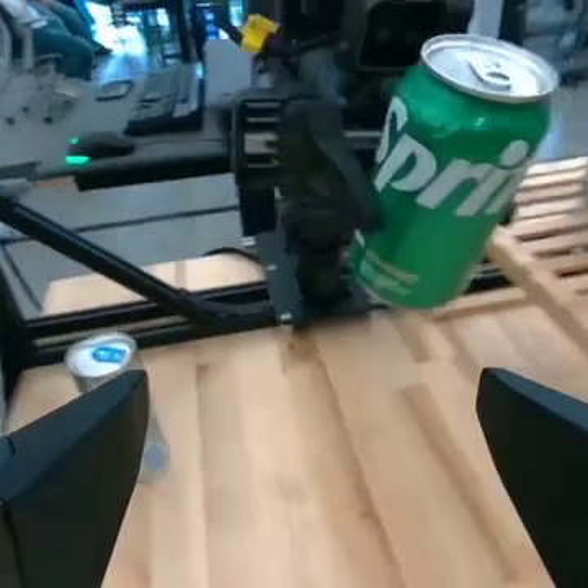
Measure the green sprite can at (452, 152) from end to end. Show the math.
Physical size ≈ 13.1 cm
Edge pixels: (389, 304), (499, 40)
Size in pixels = √((499 - 389)² + (304 - 40)²) = 286 px
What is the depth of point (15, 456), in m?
0.068
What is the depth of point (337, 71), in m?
0.315
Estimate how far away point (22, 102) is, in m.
4.462
